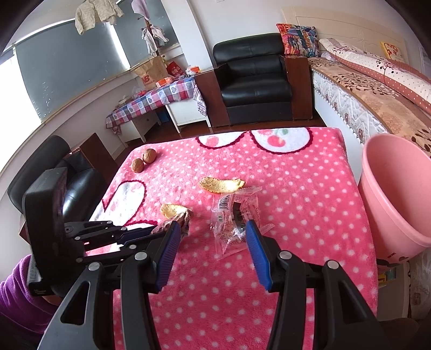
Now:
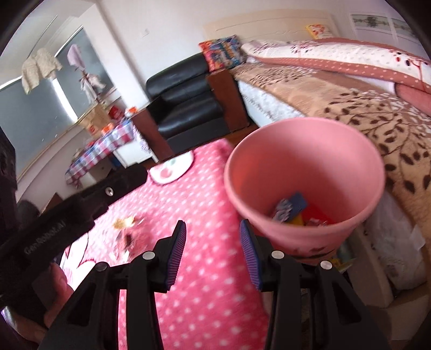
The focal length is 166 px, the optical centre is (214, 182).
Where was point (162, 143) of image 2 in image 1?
[221, 110]
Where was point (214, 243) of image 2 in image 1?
[356, 235]
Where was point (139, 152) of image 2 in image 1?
[194, 112]
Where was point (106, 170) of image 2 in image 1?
[151, 122]
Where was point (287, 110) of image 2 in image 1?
[370, 121]
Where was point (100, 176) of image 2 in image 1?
[142, 127]
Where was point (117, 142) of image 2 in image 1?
[173, 96]
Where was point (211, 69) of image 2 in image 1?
[286, 52]
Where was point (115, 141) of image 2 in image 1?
[170, 96]
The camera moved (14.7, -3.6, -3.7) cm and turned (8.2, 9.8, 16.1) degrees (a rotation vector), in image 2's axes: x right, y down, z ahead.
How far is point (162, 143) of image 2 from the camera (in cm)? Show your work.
Match in image 1: (221, 110)
Lens distortion: too large to triangulate
Depth ~ 139.8 cm
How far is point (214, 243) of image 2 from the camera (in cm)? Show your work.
Match in image 1: (356, 235)
Lens distortion: too large to triangulate
Depth ~ 18.6 cm
